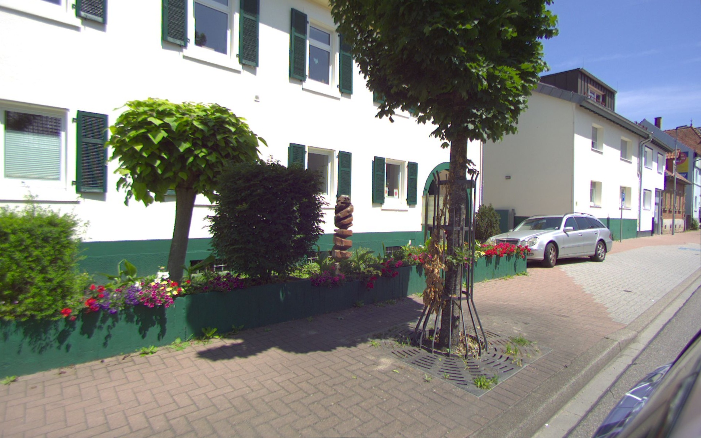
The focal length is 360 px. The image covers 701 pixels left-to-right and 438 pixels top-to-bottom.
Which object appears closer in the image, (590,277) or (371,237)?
(590,277)

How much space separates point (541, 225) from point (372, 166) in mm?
5850

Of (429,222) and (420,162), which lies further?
(420,162)

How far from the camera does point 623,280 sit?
26.6 feet

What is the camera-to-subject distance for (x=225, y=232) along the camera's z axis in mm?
3901

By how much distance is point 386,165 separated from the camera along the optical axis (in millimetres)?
12571

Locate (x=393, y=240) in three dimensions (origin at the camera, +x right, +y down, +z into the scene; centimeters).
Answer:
(169, 87, 1277)

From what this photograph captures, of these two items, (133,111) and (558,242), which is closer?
(133,111)

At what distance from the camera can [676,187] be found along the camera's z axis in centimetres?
3096

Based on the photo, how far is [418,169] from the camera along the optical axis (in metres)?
13.7

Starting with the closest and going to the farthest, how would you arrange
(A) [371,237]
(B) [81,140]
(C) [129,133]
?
(C) [129,133]
(B) [81,140]
(A) [371,237]

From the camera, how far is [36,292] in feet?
19.0

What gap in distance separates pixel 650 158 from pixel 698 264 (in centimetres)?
1830

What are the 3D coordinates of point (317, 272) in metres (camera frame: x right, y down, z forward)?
(-0.64, 1.25, 8.16)

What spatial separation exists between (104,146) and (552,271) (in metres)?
9.42

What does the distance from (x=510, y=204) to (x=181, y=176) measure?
1797 centimetres

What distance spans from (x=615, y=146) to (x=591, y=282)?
16341mm

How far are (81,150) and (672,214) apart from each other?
130ft

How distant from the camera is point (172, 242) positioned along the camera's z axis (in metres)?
5.78

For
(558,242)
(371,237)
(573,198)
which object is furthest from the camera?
(573,198)

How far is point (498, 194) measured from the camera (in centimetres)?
1992

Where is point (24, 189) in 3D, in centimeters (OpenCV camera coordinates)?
(-585, -43, 660)

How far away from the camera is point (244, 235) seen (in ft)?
12.8
